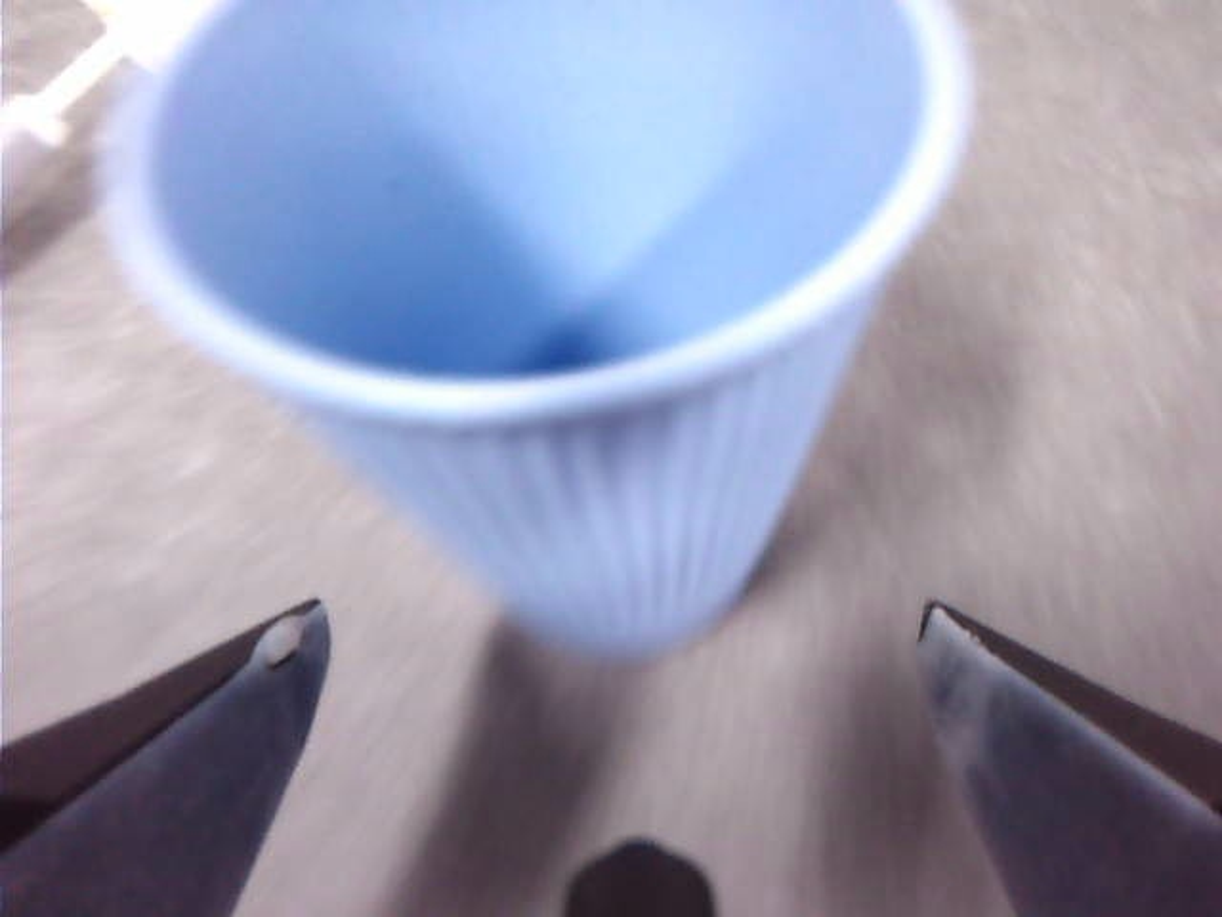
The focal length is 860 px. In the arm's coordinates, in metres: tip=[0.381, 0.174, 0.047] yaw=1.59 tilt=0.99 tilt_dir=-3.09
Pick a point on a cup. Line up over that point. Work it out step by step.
Cup: at (554, 306)
Spot straight below the gripper: (625, 622)
Gap right in the image ~ -0.011 m
Gap up in the image ~ 0.047 m
Image right, in the arm's axes = (cos(yaw), sin(yaw)) = (cos(1.59), sin(1.59)) = (-0.019, 1.000)
Image up, in the arm's axes = (-sin(yaw), cos(yaw)) = (-1.000, -0.019)
Move = gap right * image right + gap up * image up = -0.011 * (-0.019, 1.000) + 0.047 * (-1.000, -0.019) = (-0.047, -0.012) m
New position = tip + move = (0.381, 0.174) + (-0.047, -0.012) = (0.334, 0.162) m
Distance to move = sqrt((-0.047)**2 + (-0.012)**2) = 0.049 m
Already lined up (within 0.02 m)? 0.049 >= 0.02, so no
